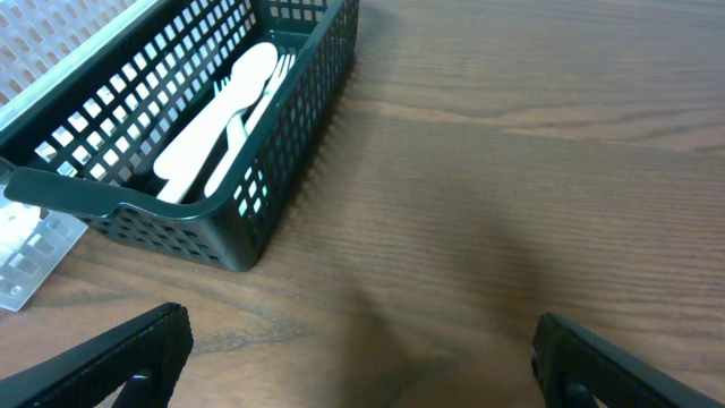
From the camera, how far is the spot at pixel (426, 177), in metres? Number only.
0.267
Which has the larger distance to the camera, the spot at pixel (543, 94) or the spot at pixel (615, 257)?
spot at pixel (543, 94)
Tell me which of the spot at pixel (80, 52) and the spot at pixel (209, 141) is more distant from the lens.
spot at pixel (209, 141)
